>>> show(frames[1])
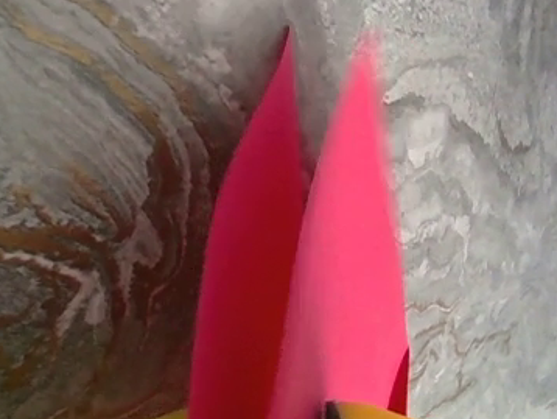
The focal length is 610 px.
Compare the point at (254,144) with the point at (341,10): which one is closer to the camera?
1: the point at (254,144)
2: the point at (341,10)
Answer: 1
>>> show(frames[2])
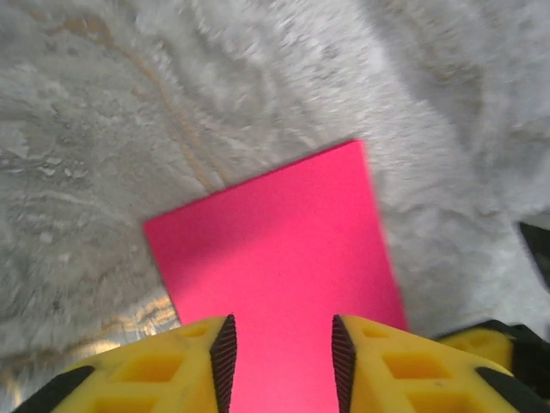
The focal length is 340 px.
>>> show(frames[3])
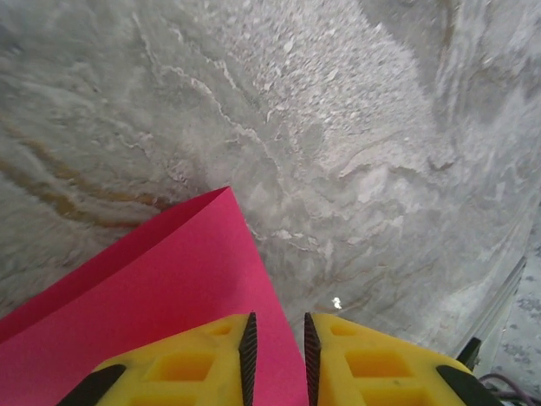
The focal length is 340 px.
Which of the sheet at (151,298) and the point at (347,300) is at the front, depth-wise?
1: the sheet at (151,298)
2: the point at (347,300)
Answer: 1
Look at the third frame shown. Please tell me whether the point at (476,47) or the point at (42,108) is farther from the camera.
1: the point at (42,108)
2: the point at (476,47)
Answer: 2
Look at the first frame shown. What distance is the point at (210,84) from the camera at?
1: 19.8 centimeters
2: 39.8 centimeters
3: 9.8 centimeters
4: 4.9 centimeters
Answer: 3
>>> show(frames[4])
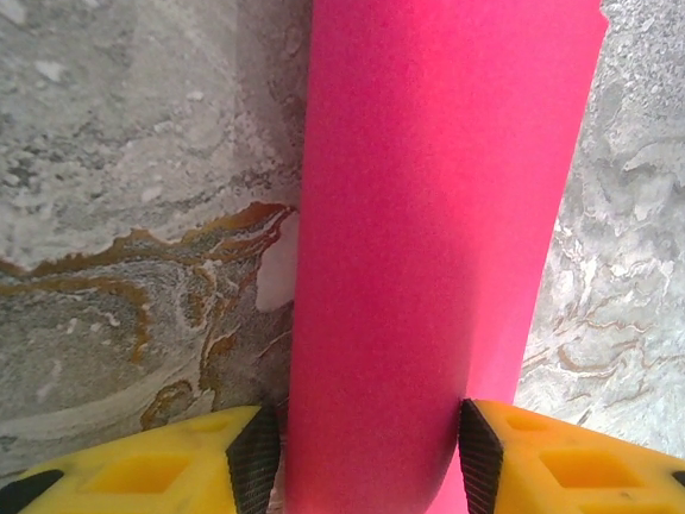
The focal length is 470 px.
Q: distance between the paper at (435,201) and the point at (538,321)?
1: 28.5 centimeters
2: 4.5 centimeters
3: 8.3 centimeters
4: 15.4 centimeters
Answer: 3
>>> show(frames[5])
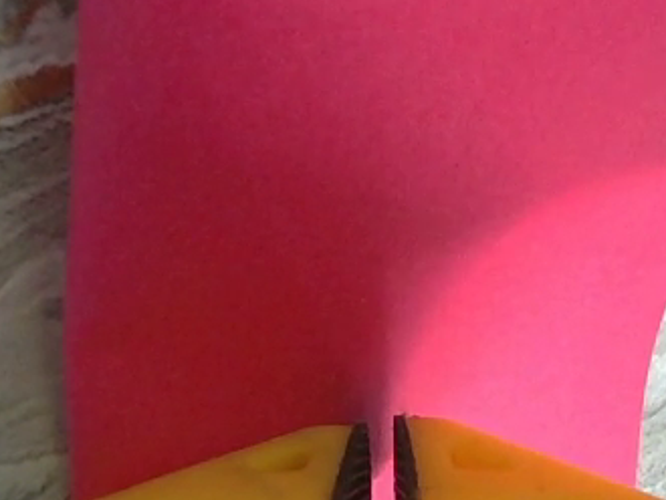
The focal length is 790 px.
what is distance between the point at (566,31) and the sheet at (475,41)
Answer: 1.5 centimeters.
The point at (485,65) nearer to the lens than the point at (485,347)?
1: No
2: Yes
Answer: 2
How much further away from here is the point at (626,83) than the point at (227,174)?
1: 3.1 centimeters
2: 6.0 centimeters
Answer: 1
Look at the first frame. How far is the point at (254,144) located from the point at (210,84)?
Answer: 1.3 centimeters.
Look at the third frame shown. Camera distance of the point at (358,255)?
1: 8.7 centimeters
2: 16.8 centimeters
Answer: 2
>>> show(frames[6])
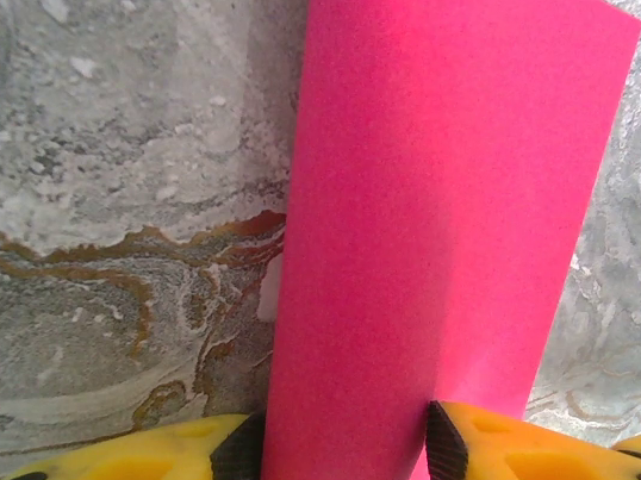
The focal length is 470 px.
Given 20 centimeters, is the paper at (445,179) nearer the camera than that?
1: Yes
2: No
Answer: 1
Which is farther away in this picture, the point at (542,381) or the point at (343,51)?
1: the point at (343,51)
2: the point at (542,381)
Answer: 2
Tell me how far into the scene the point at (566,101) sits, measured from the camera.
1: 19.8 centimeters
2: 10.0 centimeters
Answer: 2
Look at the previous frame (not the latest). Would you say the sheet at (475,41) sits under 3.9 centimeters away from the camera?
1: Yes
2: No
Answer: 2
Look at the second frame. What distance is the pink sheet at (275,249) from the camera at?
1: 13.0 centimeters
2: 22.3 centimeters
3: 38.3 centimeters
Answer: 1
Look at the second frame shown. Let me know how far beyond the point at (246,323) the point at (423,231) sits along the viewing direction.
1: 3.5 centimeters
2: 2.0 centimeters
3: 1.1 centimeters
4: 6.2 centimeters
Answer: 4
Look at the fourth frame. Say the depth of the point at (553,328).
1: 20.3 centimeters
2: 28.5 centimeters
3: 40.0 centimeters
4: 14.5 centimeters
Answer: 4
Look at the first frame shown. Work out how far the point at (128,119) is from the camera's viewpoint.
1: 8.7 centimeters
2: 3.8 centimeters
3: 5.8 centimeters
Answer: 1
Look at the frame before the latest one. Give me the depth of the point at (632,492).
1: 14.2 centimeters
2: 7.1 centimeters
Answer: 2
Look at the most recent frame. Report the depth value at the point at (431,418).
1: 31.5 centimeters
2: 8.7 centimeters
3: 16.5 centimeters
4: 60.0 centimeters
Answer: 2
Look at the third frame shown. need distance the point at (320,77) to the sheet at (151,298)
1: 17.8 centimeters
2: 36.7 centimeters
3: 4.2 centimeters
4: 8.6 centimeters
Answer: 4
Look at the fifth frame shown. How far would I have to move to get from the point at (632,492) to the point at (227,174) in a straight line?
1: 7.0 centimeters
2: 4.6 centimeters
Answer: 2
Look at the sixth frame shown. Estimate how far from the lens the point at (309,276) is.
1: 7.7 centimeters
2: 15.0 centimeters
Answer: 1
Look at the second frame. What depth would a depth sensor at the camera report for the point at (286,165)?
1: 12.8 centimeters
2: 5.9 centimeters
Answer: 1
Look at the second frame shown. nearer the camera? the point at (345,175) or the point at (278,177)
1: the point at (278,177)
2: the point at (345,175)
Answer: 1
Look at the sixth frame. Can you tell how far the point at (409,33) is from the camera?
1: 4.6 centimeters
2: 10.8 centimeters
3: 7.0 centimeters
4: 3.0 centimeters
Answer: 3
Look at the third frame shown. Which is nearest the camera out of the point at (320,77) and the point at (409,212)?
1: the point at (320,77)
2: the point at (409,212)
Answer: 1
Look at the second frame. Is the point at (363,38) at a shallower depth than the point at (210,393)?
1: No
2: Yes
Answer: 1
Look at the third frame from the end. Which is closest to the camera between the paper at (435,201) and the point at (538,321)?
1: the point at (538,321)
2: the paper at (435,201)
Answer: 2
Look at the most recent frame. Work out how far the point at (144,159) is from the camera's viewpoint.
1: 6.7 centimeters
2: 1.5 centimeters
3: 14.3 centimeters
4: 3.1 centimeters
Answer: 1
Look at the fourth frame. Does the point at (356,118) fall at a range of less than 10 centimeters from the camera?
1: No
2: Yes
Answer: 2
